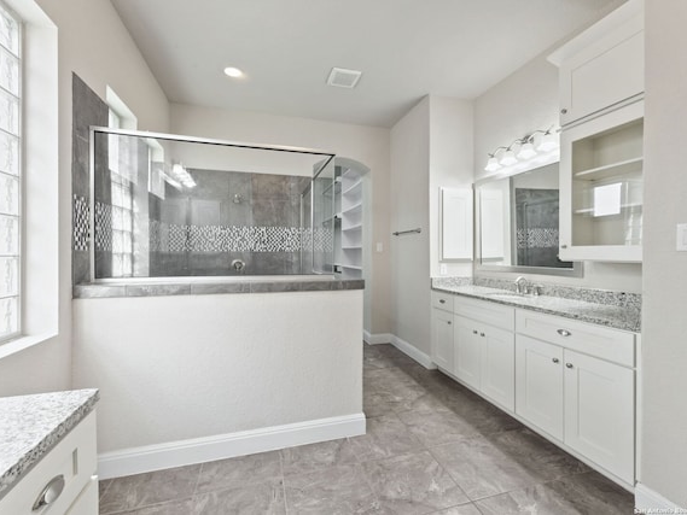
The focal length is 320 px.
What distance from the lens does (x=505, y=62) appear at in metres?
2.71

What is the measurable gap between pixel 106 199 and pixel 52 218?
0.42 meters

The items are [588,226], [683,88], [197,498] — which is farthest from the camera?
[588,226]

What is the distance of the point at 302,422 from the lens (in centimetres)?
198

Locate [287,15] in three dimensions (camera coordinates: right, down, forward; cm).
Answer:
(-38, -169, 223)

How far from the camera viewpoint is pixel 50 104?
61.4 inches

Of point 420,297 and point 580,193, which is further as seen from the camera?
point 420,297

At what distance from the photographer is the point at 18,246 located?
1520 mm

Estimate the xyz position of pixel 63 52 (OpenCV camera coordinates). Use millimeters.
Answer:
(-1397, -1027, 1636)

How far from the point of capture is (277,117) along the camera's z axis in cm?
384

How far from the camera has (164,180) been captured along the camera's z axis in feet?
7.24

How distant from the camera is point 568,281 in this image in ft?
7.57

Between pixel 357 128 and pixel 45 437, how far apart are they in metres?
4.08

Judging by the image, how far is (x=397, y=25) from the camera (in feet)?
7.55

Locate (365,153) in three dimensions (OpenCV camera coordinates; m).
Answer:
(0.29, -1.35, 4.15)

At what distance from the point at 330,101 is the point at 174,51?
4.89 feet

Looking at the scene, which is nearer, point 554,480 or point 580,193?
point 554,480

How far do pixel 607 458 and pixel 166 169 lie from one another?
3.04m

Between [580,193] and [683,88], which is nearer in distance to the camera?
[683,88]

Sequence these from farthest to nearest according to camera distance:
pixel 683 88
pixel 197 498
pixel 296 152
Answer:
pixel 296 152 → pixel 197 498 → pixel 683 88

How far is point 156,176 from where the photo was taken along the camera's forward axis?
2177mm

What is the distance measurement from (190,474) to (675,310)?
2.43 m

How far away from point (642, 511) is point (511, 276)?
176 centimetres
